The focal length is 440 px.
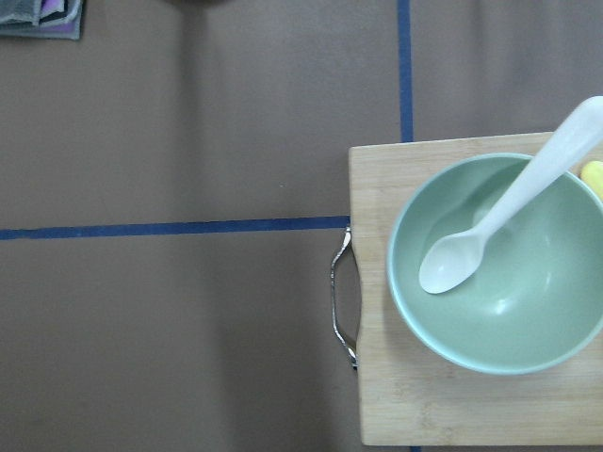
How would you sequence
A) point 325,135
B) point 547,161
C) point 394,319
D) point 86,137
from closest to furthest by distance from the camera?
point 547,161 < point 394,319 < point 325,135 < point 86,137

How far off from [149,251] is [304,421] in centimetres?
19.8

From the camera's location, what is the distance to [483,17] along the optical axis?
353mm

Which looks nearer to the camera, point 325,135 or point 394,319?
point 394,319

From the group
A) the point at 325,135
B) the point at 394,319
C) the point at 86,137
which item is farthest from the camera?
the point at 86,137

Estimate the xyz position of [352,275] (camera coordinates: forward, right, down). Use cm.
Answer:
(36.2, 4.2, 4.2)

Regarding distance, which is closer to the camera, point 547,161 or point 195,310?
point 547,161

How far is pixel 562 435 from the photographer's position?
332 millimetres

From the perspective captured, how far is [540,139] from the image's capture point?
33.7cm

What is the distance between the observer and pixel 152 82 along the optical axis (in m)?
0.38

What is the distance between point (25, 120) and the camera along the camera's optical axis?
1.300 feet

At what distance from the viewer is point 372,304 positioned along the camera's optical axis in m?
0.35

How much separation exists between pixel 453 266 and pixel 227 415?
0.23m

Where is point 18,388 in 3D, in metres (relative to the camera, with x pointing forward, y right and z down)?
(0.396, -0.260, 0.150)

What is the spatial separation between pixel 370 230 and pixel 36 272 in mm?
302

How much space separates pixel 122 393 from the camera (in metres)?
0.39

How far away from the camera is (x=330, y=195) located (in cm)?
36.6

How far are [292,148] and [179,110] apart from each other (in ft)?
0.35

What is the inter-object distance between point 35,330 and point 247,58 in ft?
1.01

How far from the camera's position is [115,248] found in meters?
0.39

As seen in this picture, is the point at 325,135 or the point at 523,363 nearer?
the point at 523,363

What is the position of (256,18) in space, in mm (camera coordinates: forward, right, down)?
(373, -39, -177)

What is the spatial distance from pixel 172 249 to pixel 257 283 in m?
0.08
